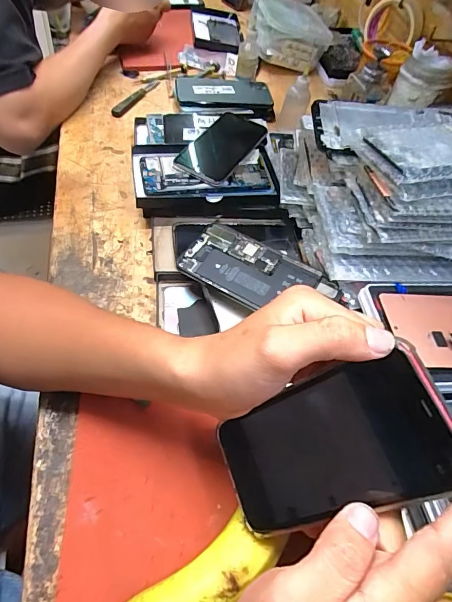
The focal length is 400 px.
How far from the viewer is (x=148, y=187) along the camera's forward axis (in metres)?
0.449

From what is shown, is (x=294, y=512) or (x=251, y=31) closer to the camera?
(x=294, y=512)

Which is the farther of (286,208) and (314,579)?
(286,208)

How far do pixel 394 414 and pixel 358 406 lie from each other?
1.9 cm

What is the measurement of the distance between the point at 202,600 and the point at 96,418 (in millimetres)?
151

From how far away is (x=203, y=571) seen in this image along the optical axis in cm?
26.4

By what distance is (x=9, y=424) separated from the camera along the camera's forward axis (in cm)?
49.4

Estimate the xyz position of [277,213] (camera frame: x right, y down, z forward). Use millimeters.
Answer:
(63, -110, 490)

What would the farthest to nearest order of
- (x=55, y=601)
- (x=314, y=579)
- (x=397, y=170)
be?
(x=397, y=170), (x=55, y=601), (x=314, y=579)

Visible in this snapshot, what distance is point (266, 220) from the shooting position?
49.3 centimetres

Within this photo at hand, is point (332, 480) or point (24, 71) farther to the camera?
point (24, 71)

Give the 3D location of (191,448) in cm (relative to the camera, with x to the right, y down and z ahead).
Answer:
(-2.9, 12.0, 33.2)

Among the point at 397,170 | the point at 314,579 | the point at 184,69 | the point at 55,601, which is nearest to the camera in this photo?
the point at 314,579

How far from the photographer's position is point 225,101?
0.599 meters

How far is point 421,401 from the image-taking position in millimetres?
210

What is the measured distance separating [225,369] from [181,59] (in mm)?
653

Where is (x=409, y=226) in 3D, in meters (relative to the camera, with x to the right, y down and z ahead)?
(0.155, -0.065, 0.346)

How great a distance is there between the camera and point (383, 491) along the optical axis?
0.220m

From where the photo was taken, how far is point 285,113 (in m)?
0.603

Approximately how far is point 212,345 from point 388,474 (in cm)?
11.5

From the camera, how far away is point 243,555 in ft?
0.885

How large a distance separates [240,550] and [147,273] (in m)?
0.268

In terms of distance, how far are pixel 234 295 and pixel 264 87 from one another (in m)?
0.424
